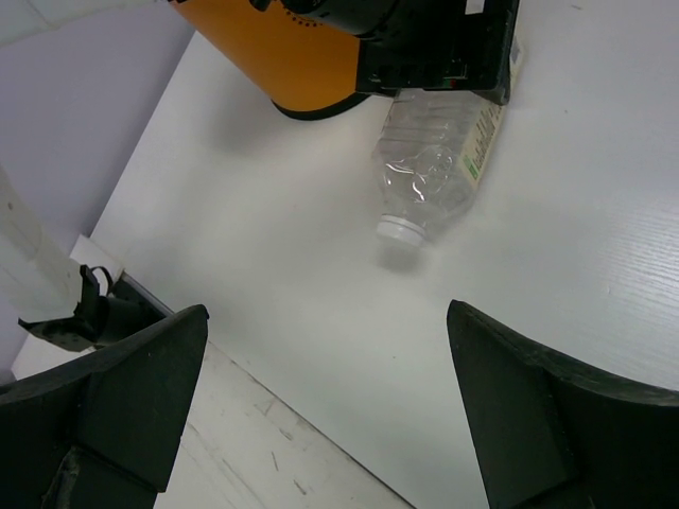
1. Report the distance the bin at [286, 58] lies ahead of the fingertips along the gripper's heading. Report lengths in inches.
The remaining forward travel before the fingers are even with the bin at [286, 58] is 13.0 in.
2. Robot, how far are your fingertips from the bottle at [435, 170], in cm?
The distance separating the bottle at [435, 170] from the fingertips is 20.7 cm.
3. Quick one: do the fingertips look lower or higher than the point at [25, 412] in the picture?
The fingertips are higher in the picture.
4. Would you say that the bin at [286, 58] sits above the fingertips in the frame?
Yes.
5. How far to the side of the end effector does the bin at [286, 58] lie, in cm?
In the left-right direction, the bin at [286, 58] is displaced from the claw by 4.7 cm to the left.
